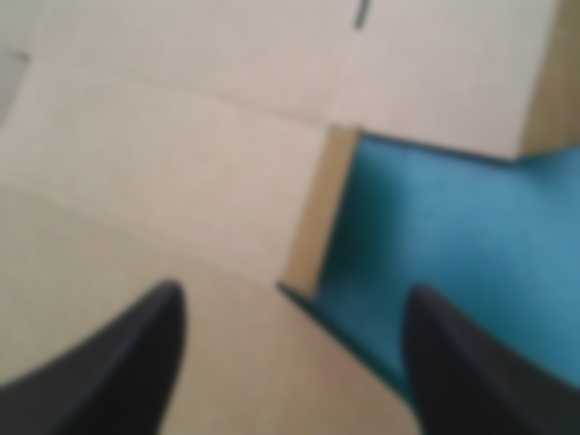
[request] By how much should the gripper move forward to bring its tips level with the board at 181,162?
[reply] 197 mm.
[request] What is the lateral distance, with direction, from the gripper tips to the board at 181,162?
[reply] Left by 76 mm.
